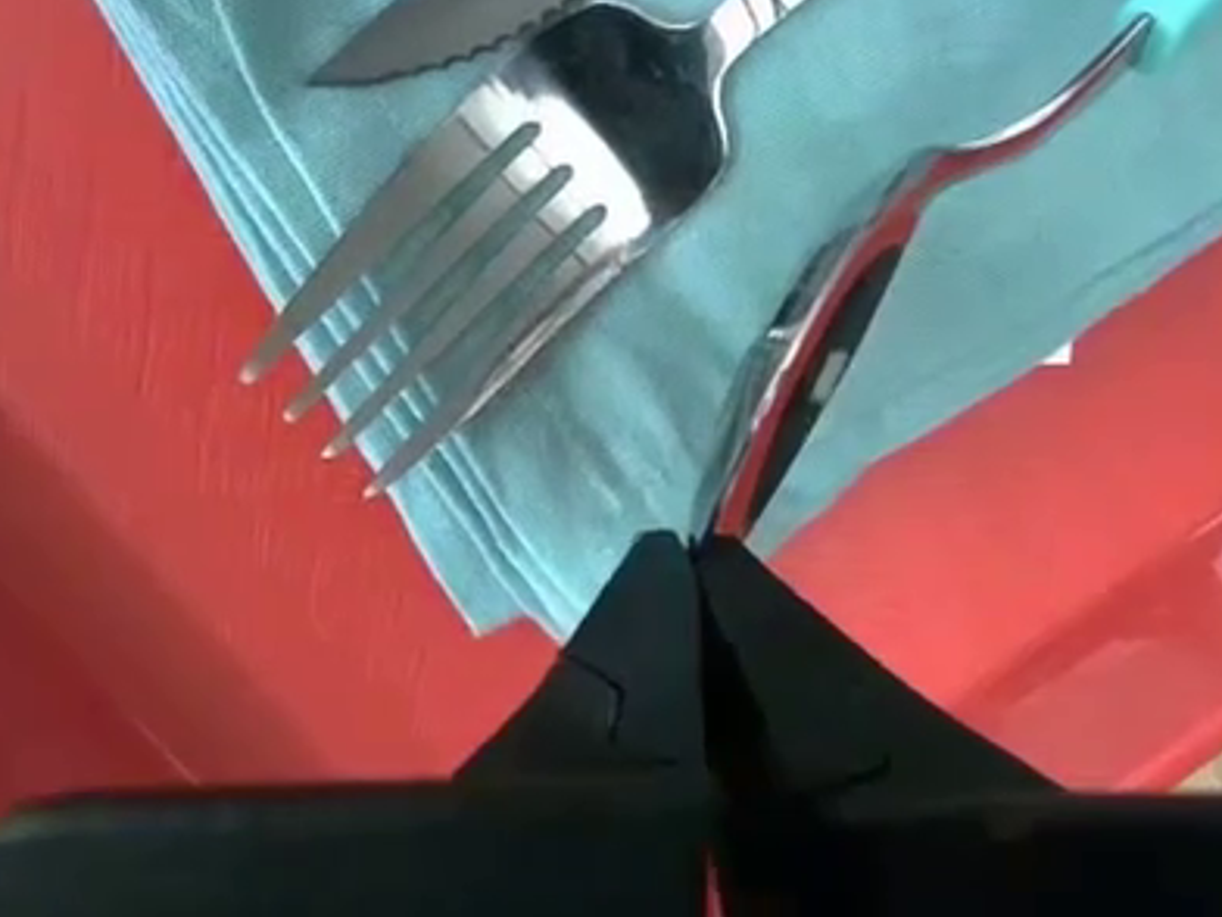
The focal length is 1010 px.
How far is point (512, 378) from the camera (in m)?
0.127
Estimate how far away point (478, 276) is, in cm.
12.4
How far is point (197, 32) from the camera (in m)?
0.111
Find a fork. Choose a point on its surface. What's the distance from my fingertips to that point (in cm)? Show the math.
Where the fingertips would meet: at (707, 590), depth: about 11.0 cm
Fork: at (578, 154), depth: about 12.4 cm
Ahead = object depth - fingertip depth = 12.4 - 11.0 = 1.4 cm
Right of the fingertips: about -1.4 cm
Down from the fingertips: about -5.1 cm
Total distance = sqrt(ahead^2 + right^2 + down^2) = sqrt(1.4^2 + (-1.4)^2 + (-5.1)^2) = 5.5 cm
